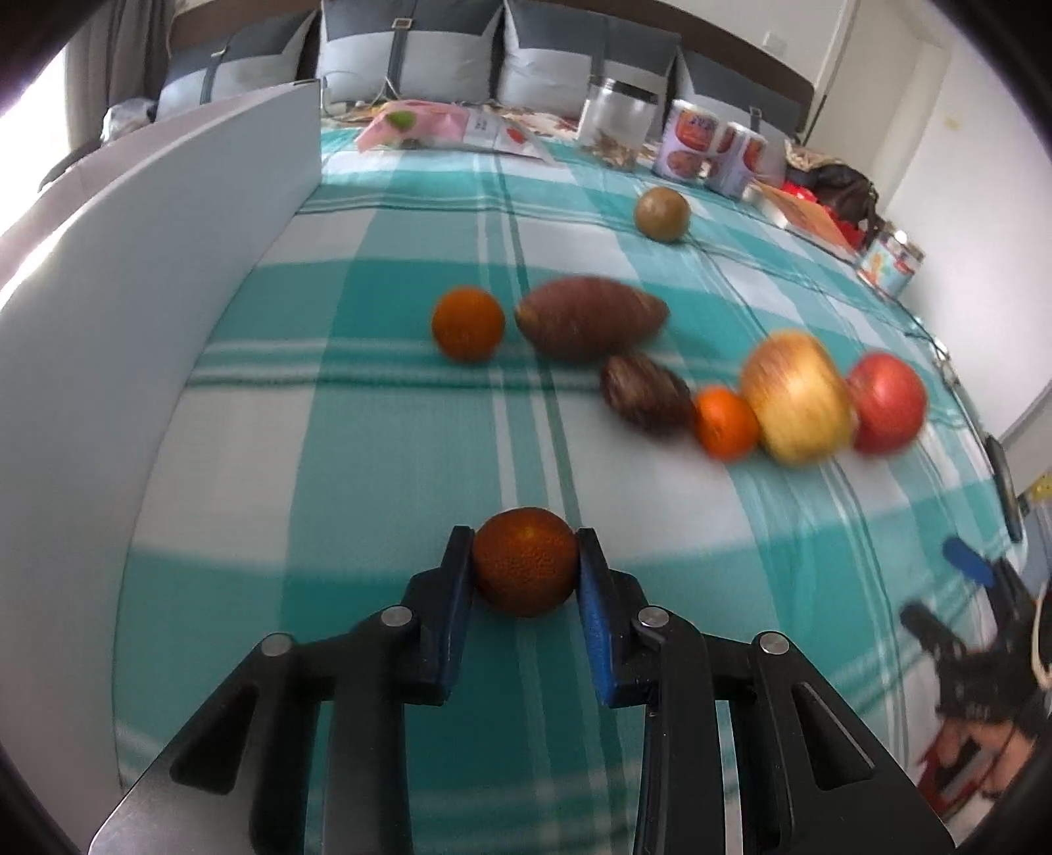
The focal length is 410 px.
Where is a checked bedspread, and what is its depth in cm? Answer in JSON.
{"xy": [328, 460], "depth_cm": 13.7}
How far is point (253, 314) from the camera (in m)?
0.172
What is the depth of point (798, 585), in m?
0.138
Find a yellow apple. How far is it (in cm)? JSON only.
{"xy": [798, 396], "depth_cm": 14.5}
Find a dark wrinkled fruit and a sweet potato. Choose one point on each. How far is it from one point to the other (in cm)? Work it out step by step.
Dark wrinkled fruit: pixel (645, 392), depth ~ 15.3 cm
Sweet potato: pixel (590, 317), depth ~ 16.4 cm
Gap in the image plane ~ 3.8 cm
Depth gap = 16.4 - 15.3 = 1.1 cm
Total distance = sqrt(gap in the image plane**2 + depth gap**2) = sqrt(3.8**2 + 1.1**2) = 4.0 cm
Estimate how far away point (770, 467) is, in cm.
17.4
